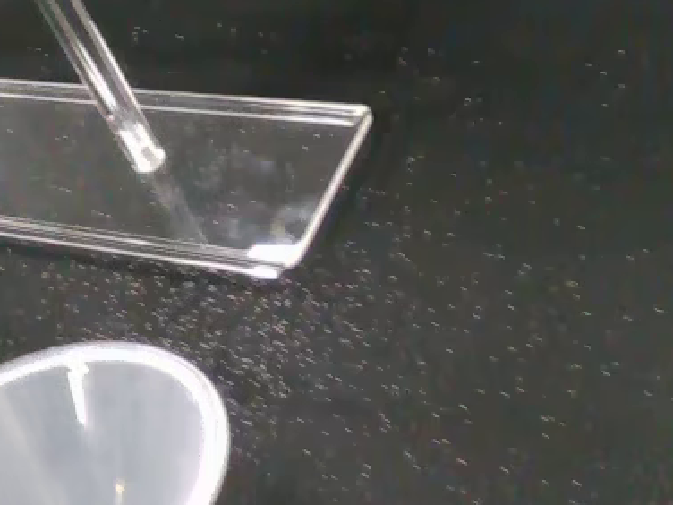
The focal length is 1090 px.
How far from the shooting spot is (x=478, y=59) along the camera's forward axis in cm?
51.0

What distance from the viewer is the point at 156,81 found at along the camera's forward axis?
571 millimetres

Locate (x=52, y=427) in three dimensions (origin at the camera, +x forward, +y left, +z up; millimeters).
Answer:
(368, 94, -58)

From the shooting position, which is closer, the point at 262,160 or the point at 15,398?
the point at 15,398

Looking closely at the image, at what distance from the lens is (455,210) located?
453 mm

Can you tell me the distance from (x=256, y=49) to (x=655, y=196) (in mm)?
232

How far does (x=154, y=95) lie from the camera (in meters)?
0.561

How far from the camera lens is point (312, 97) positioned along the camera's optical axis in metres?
0.527

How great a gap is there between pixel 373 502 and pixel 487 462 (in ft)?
0.135

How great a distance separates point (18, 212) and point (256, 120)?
0.123 metres

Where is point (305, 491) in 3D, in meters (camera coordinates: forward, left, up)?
(0.387, 0.011, -0.083)

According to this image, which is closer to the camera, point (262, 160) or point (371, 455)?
point (371, 455)

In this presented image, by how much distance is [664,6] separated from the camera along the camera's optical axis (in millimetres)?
498

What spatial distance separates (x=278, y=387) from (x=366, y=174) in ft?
0.367

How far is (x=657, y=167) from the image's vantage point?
1.435ft

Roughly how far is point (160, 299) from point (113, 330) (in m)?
0.023

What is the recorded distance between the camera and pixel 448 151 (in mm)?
477

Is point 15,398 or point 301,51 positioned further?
point 301,51

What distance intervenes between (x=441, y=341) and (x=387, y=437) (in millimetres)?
44

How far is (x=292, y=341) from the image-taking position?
17.02 inches

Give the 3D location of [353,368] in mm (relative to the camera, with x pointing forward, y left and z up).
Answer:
(416, -6, -44)
